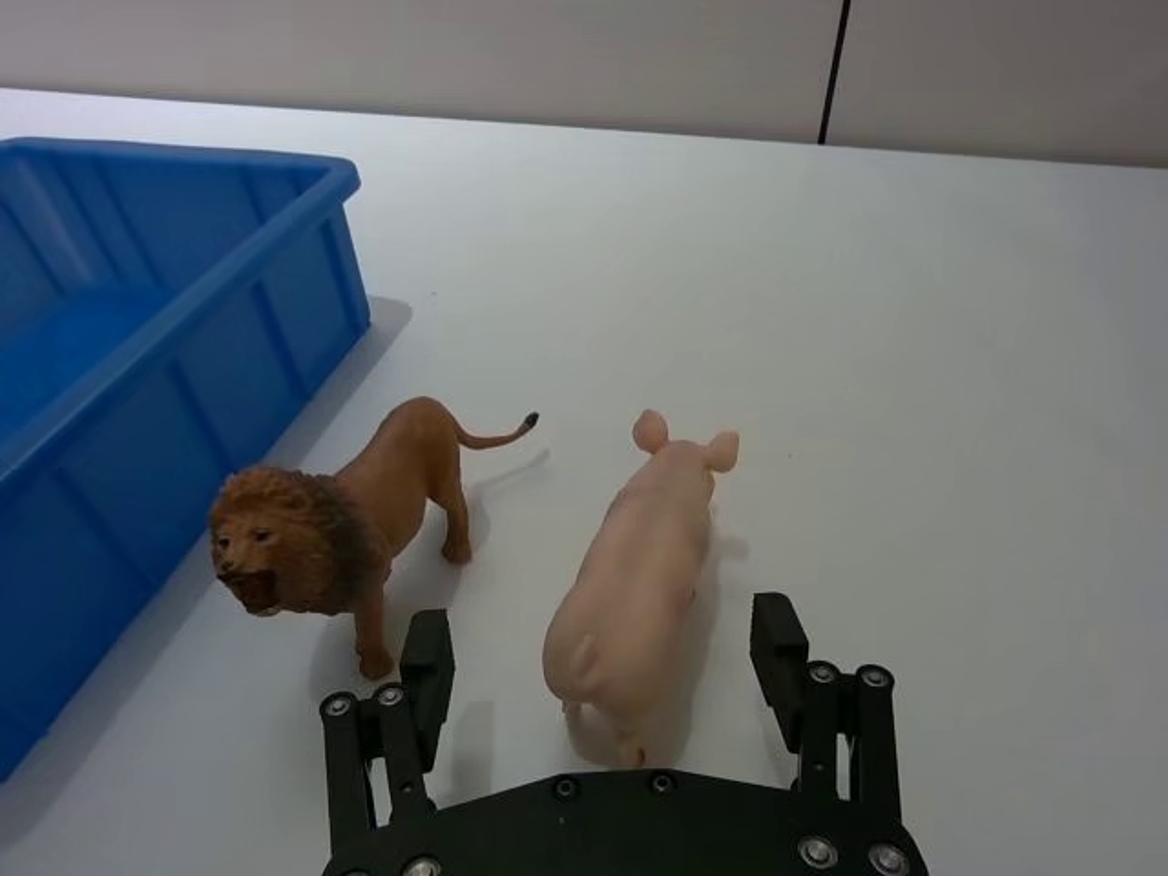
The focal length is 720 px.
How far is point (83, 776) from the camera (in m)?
0.186
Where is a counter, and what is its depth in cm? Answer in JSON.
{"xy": [969, 329], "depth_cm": 31.1}
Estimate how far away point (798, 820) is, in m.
0.104
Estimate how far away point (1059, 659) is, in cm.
20.1
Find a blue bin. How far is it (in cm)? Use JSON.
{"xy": [128, 311], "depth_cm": 33.9}
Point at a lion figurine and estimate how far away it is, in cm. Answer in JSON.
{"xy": [349, 522], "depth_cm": 16.9}
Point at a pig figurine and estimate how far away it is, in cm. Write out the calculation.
Position in the image: (641, 550)
Edge pixels: (579, 572), (692, 601)
Size in pixels = sqrt((692 - 579)**2 + (601 - 572)**2) = 117 px
Actual size ~ 3.0 cm
Depth = focal length * actual size / size in pixels = 720 * 3.0 / 117 = 18.5 cm
